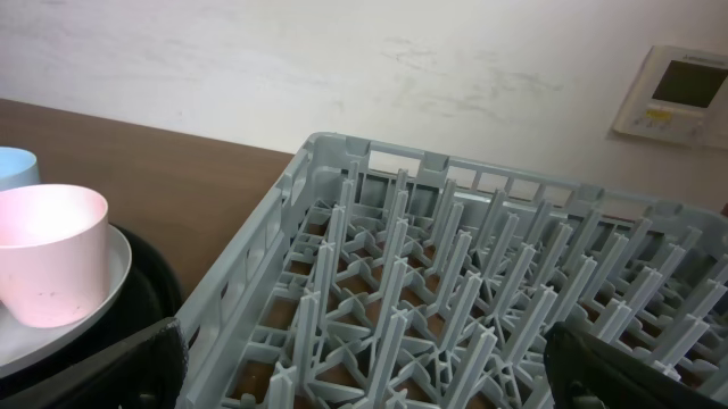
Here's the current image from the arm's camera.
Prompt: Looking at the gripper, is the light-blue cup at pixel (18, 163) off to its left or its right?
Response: left

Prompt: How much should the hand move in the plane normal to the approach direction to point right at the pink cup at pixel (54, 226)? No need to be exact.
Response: 23 centimeters left / 6 centimeters down

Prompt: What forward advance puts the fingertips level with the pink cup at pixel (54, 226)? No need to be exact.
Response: about 17 centimeters

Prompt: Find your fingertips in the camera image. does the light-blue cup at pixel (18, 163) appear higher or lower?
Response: higher

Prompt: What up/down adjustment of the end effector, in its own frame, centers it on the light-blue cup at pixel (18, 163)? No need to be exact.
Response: 2 centimeters down

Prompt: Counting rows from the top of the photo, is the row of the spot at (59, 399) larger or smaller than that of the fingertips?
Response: larger

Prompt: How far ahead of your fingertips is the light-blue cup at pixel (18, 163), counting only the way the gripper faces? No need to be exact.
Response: about 21 centimeters

